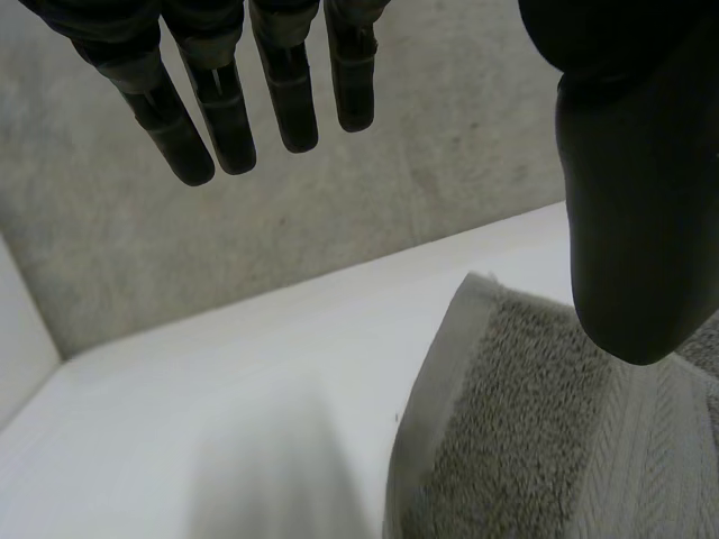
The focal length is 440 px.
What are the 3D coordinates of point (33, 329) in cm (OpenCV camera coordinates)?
(-43.2, 7.4, 57.7)

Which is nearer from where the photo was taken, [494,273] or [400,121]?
[494,273]

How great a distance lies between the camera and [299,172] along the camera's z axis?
2.184 ft

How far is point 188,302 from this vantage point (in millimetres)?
662

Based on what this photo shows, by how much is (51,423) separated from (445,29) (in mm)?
727

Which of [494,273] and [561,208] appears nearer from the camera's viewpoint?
[494,273]

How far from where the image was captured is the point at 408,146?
0.702 m

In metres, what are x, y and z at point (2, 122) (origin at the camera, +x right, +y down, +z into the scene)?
(-0.454, -0.191, 0.555)

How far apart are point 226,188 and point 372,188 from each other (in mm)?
223

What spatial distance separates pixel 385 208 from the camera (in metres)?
0.714

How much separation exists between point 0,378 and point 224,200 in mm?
340

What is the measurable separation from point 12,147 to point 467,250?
622mm

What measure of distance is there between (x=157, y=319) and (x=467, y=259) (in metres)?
0.459

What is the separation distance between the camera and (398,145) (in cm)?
69.8

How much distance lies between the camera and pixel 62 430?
0.413 meters

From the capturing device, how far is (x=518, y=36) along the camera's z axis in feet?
2.331

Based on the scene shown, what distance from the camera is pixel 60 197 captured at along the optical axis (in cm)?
58.9

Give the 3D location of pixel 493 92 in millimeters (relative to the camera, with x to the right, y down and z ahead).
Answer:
(219, -297, 721)

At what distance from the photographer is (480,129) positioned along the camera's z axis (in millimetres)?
728

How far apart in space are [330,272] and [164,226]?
0.838 feet
